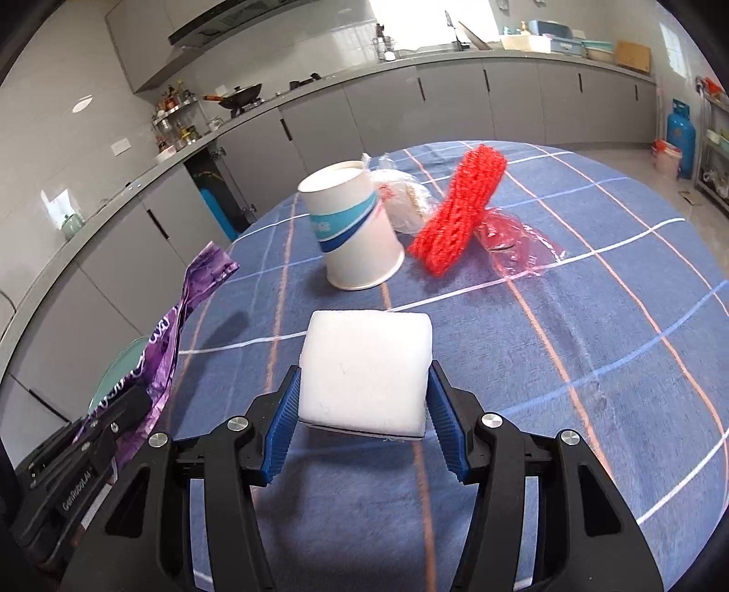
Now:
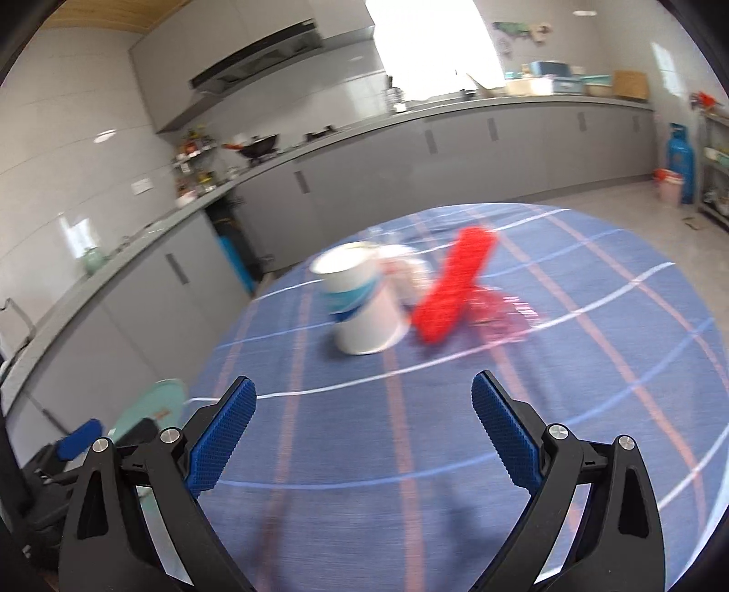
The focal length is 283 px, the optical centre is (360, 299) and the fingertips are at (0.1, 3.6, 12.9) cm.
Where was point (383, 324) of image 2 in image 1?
[381, 253]
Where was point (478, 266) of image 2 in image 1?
[487, 189]
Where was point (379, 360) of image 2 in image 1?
[376, 296]
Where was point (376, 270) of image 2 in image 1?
[371, 189]
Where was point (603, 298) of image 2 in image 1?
[620, 241]
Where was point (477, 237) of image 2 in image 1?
[485, 157]
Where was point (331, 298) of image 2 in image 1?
[320, 222]
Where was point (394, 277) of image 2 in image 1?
[390, 202]
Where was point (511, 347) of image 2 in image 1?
[527, 283]
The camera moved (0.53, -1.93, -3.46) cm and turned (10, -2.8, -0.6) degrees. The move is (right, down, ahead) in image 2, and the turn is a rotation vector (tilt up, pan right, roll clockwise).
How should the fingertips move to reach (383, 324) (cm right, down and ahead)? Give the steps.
In image 1: (381, 253)
Lens distortion: small
Without the rotation = (381, 253) rotated by (-10, 2.8, 0.6) degrees = (395, 303)
Disparity in y = 303 - 324 = -21 px
Pixels from centre = 303 - 299 = 4 px
Depth = (focal length * move down - pixels from centre * move ahead) / disparity = (283 * (-1.93) - 4 * (-3.46)) / (-21) = (-546.19 - (-13.84)) / (-21) = -532.35 / (-21) = 25.4 cm
Right of the camera = (x - centre x) * depth / focal length = (383 - 360) * 25.4 / 283 = 2.1 cm
Down from the camera = (y - centre y) * depth / focal length = (324 - 299) * 25.4 / 283 = 2.2 cm
Offset = (right, down, depth) - fingertips = (2.1, 2.2, 25.4) - (0.1, 3.6, 12.9) = (2.0, -1.4, 12.5) cm
Between the fingers? no
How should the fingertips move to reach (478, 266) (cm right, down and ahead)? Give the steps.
In image 1: (487, 189)
Lens distortion: too large to triangulate
Depth by eye ≈ 22.2 cm
Right of the camera ≈ 9.9 cm
Down from the camera ≈ -2.7 cm
Offset = (right, down, depth) - fingertips = (9.9, -2.7, 22.2) - (0.1, 3.6, 12.9) = (9.8, -6.3, 9.3) cm
Between the fingers? no
